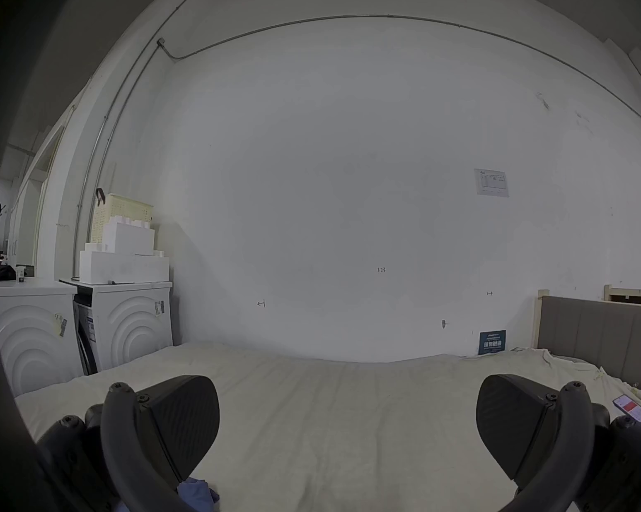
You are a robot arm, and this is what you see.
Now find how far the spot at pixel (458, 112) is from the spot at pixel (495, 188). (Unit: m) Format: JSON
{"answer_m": 0.55}

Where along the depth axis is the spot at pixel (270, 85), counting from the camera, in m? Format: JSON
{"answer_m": 1.39}

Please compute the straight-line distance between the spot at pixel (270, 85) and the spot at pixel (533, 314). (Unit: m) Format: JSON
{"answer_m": 2.29}

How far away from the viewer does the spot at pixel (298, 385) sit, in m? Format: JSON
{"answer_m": 0.80}

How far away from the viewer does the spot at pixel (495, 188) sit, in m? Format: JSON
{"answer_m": 1.06}

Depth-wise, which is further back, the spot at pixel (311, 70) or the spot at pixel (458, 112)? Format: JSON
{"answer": "spot at pixel (311, 70)"}

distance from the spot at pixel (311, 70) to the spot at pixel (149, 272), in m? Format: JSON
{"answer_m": 1.67}

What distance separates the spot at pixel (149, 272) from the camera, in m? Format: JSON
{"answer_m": 1.14}

